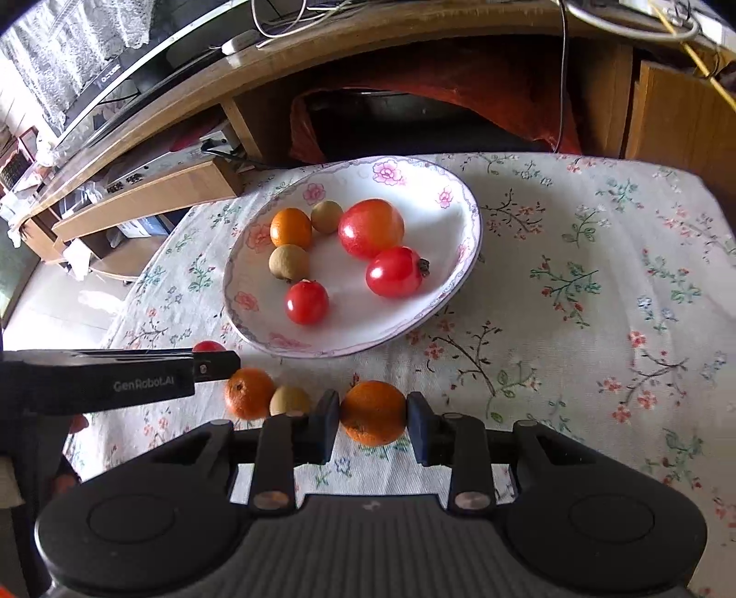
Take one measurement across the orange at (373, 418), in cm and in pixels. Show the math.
Physical size ≈ 2.7 cm
Edge pixels: (373, 380), (373, 446)
Size in the image = 446 - 380 = 66 px
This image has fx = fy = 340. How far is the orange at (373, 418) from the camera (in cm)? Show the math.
Distance from the camera = focal length · physical size / size in the image = 340 · 2.7 / 66 = 13.9 cm
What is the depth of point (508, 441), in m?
0.085
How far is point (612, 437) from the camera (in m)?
0.137
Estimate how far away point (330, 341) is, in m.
0.206
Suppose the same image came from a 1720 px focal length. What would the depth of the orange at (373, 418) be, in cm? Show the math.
Distance from the camera = focal length · physical size / size in the image = 1720 · 2.7 / 66 = 70.4 cm
